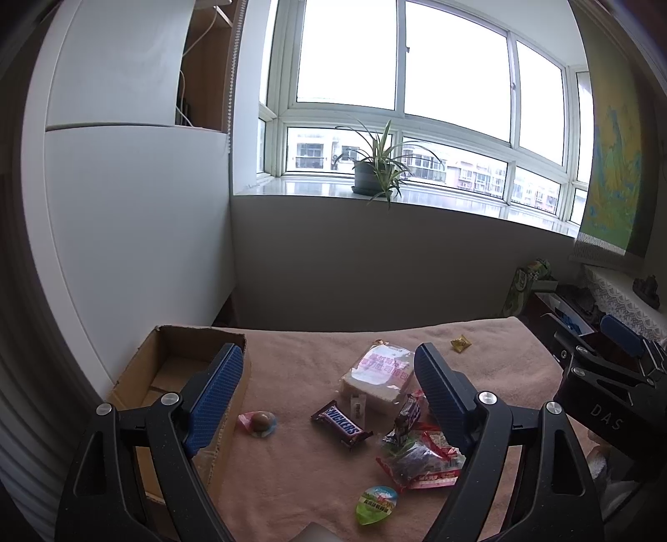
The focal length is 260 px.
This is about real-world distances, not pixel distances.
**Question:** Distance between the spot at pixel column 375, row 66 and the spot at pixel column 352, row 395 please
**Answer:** 1.631 m

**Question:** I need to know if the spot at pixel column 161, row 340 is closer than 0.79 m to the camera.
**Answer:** yes

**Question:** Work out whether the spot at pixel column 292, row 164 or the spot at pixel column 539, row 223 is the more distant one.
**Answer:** the spot at pixel column 292, row 164

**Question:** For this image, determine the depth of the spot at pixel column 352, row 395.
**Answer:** 0.315 m

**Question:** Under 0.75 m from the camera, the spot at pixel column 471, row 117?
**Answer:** no

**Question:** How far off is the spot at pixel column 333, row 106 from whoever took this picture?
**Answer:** 1.220 m

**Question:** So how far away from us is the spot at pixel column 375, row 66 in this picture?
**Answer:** 1.119 m

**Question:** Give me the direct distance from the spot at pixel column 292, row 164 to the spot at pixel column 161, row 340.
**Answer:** 1.299 m

